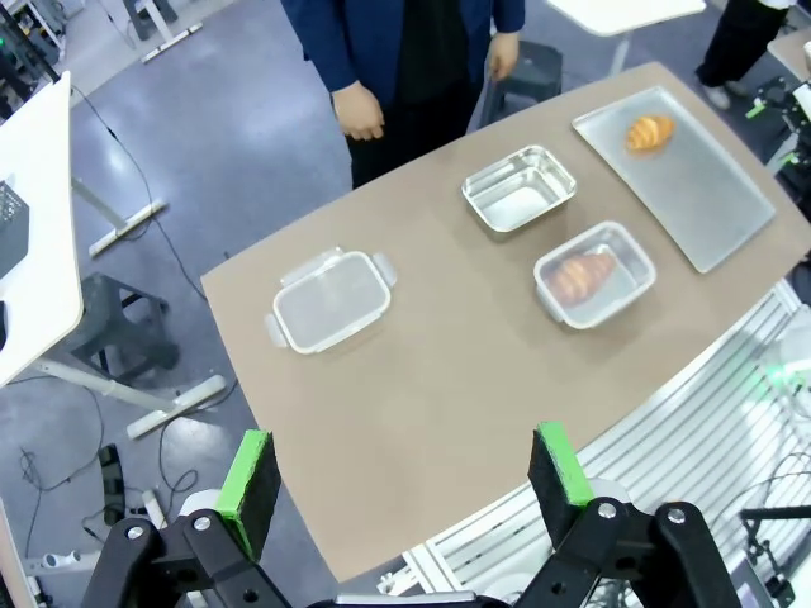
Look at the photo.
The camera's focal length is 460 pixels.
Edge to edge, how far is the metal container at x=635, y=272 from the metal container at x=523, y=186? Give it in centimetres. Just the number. 6.4
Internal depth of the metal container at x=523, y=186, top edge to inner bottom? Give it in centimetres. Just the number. 5.4
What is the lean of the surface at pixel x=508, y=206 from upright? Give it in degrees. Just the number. 87
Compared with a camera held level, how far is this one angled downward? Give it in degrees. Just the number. 68
